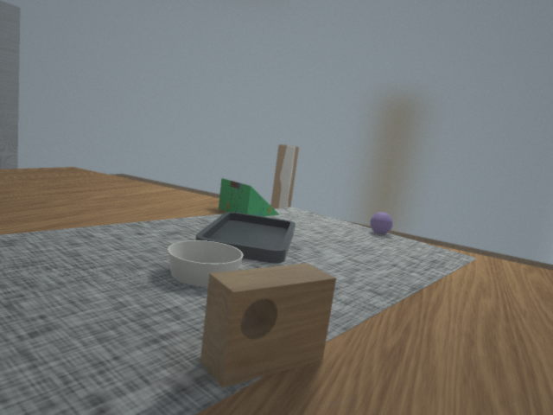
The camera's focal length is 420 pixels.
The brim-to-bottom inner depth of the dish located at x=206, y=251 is 2 centimetres.
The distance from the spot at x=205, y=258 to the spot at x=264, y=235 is 14 centimetres.
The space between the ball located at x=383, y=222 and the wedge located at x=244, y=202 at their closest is 15 centimetres.
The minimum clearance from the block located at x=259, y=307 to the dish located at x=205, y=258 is 9 centimetres.
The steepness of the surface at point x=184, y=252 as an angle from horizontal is 78 degrees.
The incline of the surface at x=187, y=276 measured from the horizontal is 77 degrees.
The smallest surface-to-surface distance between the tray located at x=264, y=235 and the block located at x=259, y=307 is 16 centimetres.
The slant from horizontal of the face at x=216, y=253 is 78 degrees.
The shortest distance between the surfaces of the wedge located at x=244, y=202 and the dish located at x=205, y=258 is 22 centimetres.
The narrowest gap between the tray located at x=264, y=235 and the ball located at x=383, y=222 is 13 centimetres.
